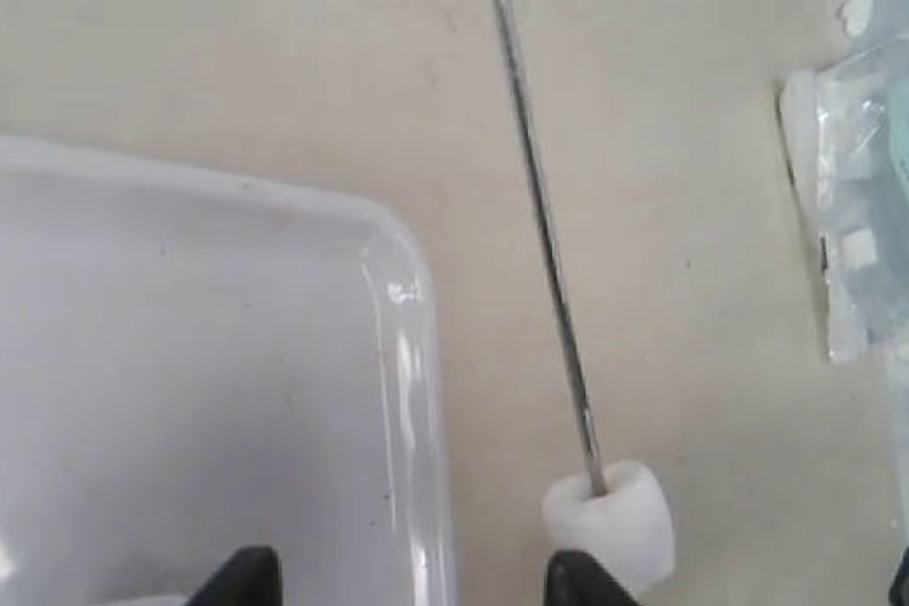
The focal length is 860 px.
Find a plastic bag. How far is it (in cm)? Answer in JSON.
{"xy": [890, 187], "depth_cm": 62.5}
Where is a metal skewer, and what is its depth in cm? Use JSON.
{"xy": [595, 454], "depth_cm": 37.0}
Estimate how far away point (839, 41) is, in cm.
68.4
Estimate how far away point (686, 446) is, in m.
0.436
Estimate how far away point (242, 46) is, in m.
0.244
